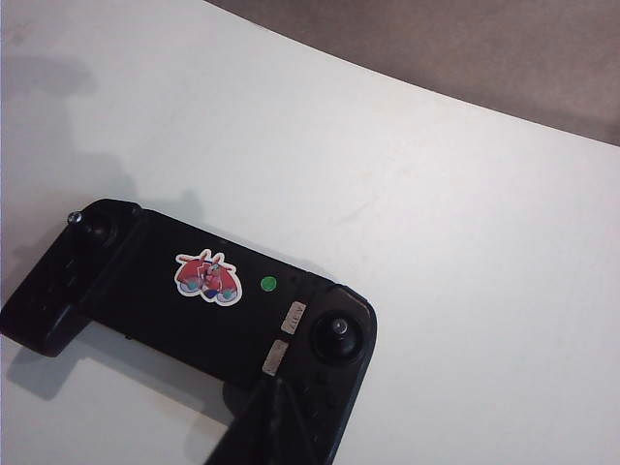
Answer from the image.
the remote control located at <194, 290> z distance from camera (cm): 26.7
viewer distance to the point at <147, 200> (cm): 33.4
the point at <232, 77> distance from viewpoint (cm): 36.7
camera-to-point at <48, 50> distance (cm): 40.3
